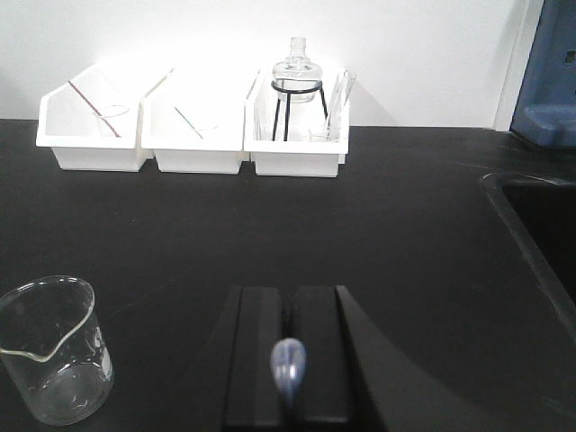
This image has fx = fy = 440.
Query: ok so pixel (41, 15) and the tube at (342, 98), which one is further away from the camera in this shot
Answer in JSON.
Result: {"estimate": "pixel (41, 15)"}
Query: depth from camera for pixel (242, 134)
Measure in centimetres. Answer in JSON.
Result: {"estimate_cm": 66.1}
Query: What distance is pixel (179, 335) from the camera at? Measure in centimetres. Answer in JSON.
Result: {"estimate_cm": 42.8}
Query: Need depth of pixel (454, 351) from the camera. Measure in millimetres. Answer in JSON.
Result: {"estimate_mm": 414}
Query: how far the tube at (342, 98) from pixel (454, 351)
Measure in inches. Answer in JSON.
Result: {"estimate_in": 15.7}
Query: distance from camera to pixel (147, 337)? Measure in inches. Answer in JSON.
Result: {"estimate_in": 16.8}
